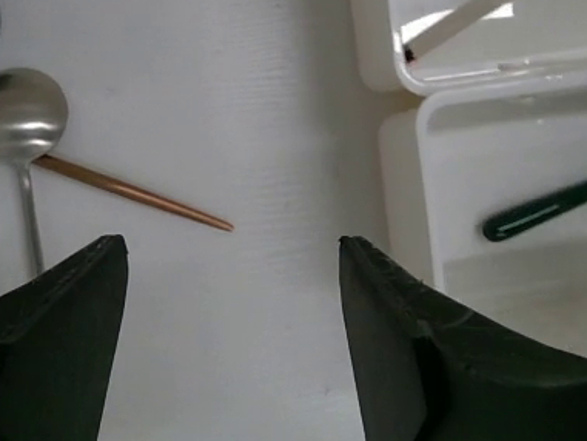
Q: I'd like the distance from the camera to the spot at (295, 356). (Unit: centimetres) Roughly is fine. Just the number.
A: 35
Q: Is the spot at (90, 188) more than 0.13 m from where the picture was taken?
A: Yes
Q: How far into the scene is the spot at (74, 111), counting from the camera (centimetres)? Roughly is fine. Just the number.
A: 32
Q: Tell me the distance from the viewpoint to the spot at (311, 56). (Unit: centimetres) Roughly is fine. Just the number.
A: 34
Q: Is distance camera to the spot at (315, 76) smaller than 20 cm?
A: No
